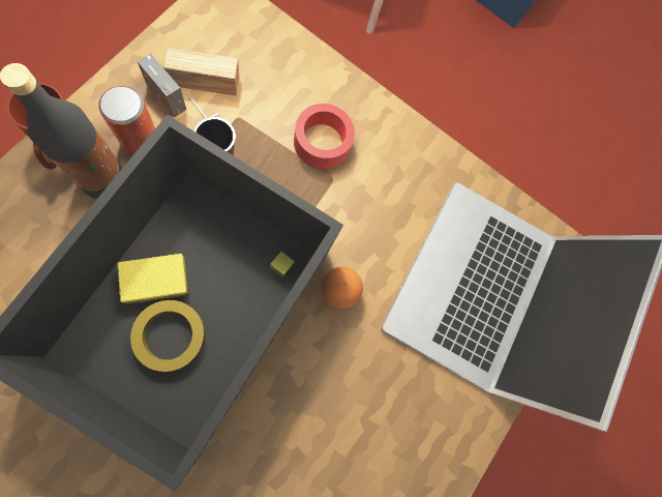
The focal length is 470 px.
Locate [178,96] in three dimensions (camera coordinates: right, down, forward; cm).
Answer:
(-26.4, -26.2, 81.8)

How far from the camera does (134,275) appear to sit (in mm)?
752

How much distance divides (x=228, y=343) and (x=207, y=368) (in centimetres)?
5.0

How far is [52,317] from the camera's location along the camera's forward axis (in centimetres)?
68.3

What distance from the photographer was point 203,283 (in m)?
0.795

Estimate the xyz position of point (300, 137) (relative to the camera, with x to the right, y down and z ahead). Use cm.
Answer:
(-5.4, -19.6, 83.4)

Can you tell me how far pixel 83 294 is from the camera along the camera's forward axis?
2.409 ft

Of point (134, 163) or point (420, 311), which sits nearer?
point (134, 163)

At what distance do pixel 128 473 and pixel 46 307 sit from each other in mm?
281

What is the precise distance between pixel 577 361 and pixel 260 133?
0.657m

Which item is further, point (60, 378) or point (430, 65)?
point (430, 65)

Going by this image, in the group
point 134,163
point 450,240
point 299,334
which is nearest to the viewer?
point 134,163

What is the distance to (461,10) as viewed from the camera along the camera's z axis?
1822 millimetres

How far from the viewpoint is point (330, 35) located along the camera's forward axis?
1713 mm

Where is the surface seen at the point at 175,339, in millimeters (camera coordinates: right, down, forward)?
(-252, 147, 767)

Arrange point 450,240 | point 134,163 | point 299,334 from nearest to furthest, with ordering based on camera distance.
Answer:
point 134,163
point 299,334
point 450,240

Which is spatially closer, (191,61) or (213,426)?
(213,426)

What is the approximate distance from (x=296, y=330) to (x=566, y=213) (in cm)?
127.2

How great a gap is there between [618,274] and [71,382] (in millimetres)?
852

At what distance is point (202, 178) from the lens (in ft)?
2.688

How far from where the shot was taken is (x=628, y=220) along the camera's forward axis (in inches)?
66.93

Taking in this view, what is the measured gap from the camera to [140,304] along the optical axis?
2.535 ft

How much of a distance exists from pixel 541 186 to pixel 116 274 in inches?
57.08
